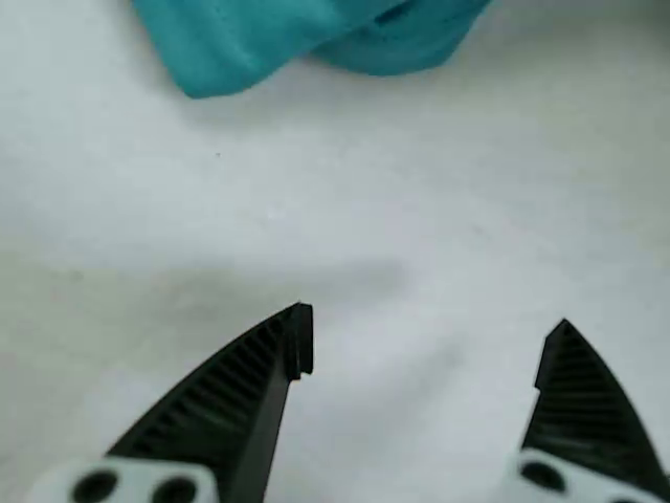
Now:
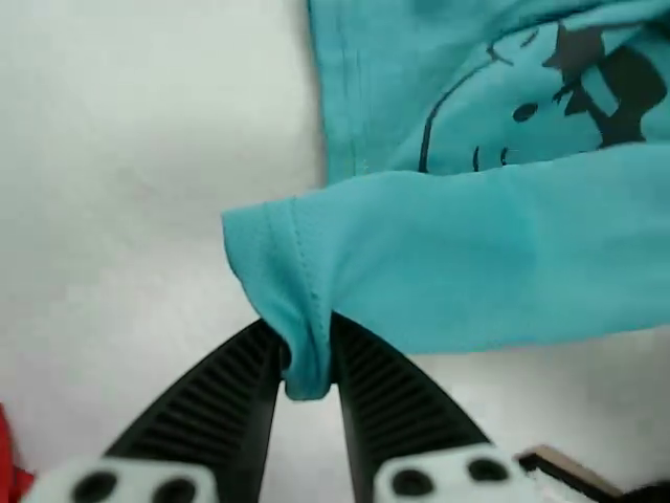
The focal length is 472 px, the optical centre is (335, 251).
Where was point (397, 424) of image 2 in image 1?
on the gripper
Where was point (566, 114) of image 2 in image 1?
out of view
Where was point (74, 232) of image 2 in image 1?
[14, 365]
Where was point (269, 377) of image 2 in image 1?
on the gripper
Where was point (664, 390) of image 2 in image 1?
out of view
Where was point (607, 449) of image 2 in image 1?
out of view
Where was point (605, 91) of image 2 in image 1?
out of view
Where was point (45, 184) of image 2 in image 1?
out of view
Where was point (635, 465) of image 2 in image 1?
out of view
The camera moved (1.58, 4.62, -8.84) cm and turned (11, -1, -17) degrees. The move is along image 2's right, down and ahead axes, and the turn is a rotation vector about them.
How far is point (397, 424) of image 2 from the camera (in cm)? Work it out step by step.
In image 1: it moves with the camera, so can't triangulate
Depth ≈ 8.9 cm
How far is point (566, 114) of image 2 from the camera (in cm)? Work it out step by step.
In image 1: out of view, so can't triangulate
Depth ≈ 21.4 cm
